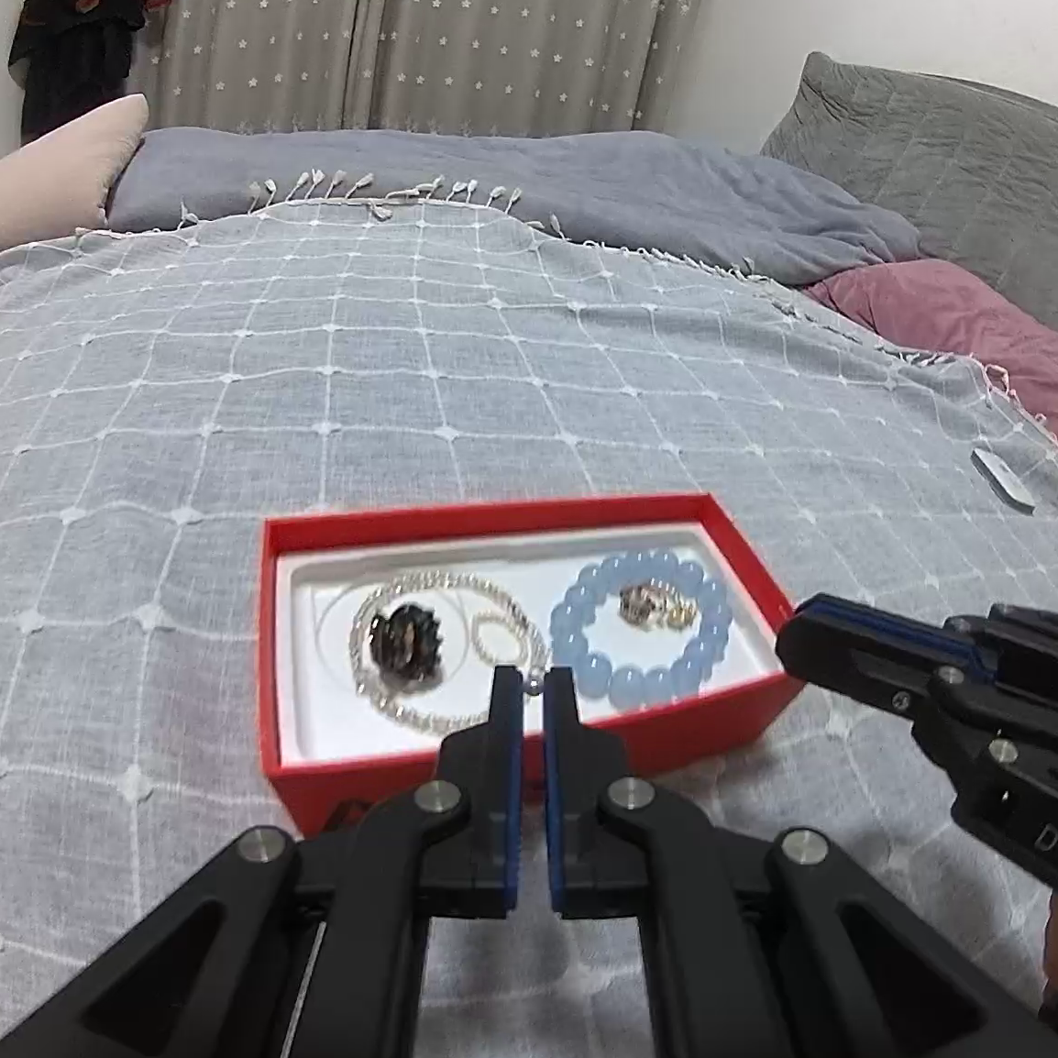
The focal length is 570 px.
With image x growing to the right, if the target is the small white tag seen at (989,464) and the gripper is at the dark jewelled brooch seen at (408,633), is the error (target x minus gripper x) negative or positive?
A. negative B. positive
B

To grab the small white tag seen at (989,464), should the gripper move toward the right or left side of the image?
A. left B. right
B

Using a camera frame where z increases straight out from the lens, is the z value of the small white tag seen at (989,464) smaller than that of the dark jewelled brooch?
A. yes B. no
B

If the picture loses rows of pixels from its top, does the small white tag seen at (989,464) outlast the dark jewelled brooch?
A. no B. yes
A

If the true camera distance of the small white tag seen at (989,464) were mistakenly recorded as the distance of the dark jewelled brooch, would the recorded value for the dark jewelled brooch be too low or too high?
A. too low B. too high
B

